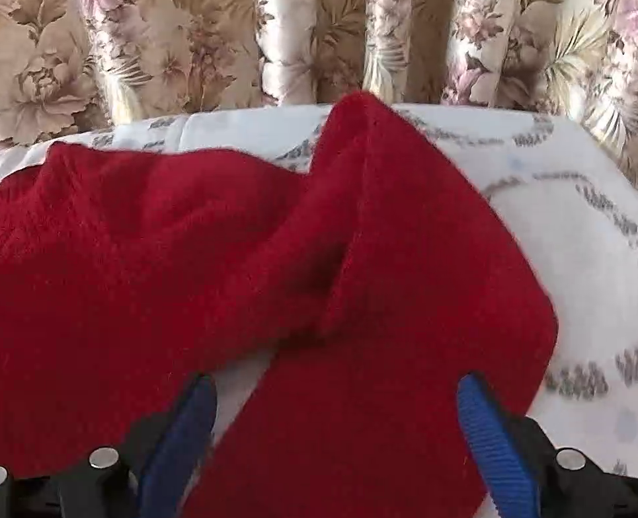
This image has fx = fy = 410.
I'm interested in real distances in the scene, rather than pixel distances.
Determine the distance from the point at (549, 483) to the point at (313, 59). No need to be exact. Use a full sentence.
The point at (313, 59) lies at a distance from the point at (549, 483) of about 0.45 metres.

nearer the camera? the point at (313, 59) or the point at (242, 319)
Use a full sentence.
Depth-wise, of the point at (313, 59) and the point at (242, 319), the nearer is the point at (242, 319).

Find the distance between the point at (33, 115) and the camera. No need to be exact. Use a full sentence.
The distance between the lens and the point at (33, 115) is 0.46 metres.

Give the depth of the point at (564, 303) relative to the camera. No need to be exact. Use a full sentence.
From the lens, the point at (564, 303) is about 0.19 metres away.

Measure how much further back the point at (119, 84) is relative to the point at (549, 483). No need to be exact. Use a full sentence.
Seen from the camera, the point at (119, 84) lies further off than the point at (549, 483) by about 0.34 metres.

